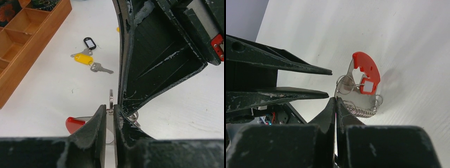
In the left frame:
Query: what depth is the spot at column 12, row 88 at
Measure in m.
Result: 0.339 m
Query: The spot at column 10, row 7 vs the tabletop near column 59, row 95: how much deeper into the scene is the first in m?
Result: 0.056 m
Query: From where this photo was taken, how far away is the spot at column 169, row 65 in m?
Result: 0.127 m
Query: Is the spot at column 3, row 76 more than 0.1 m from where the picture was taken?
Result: Yes
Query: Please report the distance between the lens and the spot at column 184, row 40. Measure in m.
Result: 0.111 m
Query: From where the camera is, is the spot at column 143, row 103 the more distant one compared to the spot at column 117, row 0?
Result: Yes
